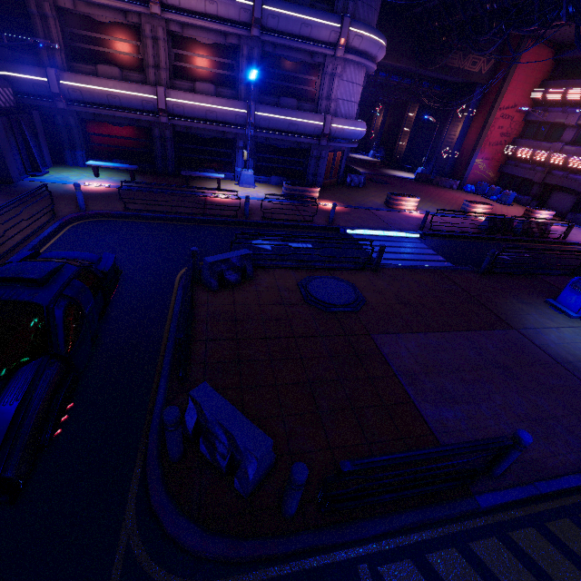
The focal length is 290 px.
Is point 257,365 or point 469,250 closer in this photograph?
point 257,365

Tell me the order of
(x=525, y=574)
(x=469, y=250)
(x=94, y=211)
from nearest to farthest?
(x=525, y=574) < (x=94, y=211) < (x=469, y=250)

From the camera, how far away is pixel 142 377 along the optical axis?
19.1 feet

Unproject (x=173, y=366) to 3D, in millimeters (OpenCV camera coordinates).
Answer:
(-2380, 1546, 5926)

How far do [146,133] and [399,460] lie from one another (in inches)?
829

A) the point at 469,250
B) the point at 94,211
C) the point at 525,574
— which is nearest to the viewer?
the point at 525,574

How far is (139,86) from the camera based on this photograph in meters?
15.7

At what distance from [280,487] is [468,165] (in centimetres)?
3477

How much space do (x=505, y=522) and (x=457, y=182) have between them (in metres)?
32.8

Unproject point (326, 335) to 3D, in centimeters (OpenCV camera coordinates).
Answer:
(92, 115, 744)

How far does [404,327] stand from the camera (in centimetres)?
823

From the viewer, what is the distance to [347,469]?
3451 millimetres

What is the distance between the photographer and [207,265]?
26.5 ft

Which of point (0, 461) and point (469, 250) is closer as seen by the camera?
point (0, 461)

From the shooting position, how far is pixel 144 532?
382 centimetres

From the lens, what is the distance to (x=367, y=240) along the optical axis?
10.2 m

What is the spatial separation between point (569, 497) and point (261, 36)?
2135cm

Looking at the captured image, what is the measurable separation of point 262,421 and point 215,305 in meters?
3.63

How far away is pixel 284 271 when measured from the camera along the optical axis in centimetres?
999

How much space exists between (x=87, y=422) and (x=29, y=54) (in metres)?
20.1

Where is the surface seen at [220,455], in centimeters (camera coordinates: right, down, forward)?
(-103, 240, 424)

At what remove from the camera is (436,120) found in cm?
3394

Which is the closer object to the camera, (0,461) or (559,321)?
(0,461)
